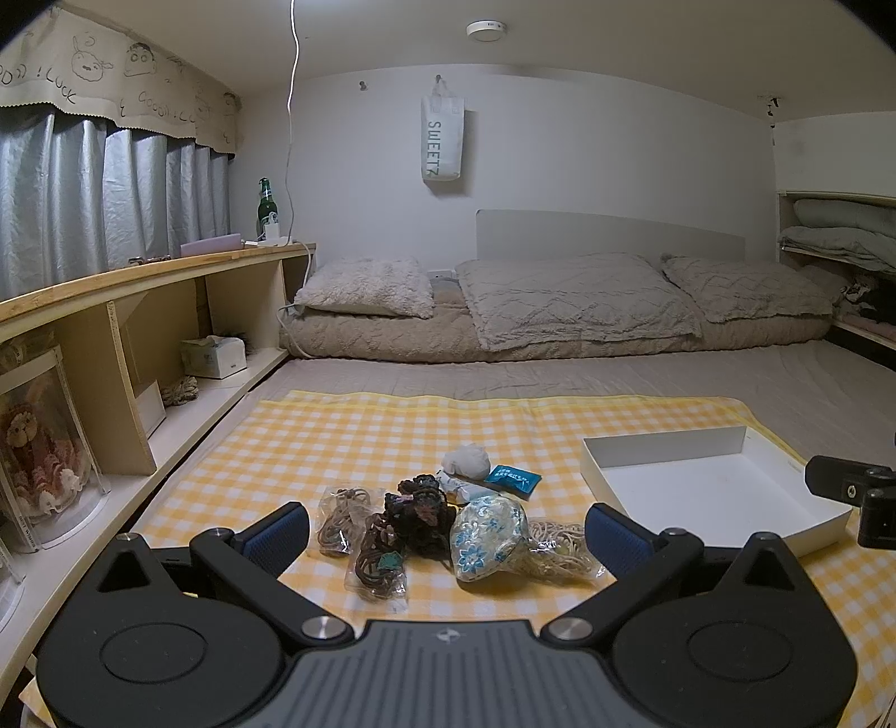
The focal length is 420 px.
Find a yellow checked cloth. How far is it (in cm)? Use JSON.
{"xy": [300, 446], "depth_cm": 64.8}
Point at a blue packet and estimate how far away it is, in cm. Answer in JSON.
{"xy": [514, 479], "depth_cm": 55.7}
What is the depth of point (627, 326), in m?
1.109
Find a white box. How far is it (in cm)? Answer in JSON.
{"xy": [213, 357], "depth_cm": 85.7}
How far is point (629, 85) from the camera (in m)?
1.116
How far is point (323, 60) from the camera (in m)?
0.971
